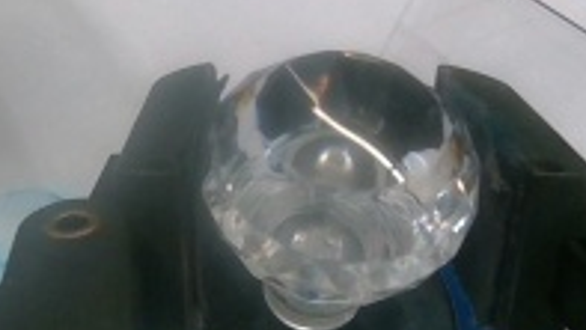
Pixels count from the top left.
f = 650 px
Q1. Measure the straight-line distance from the stamp located at x=334, y=153 to the point at x=117, y=138.
A1. 24.5 centimeters

Q2. The point at x=266, y=43 is further than the point at x=117, y=138 by how much?
A2. 5.9 centimeters

Q3. Please tell me the depth of the stamp located at x=334, y=153 as seen from the camera.
A3. 8.3 centimeters

Q4. Which lies at the greater depth: the point at x=319, y=16 or the point at x=447, y=132?
A4. The point at x=319, y=16

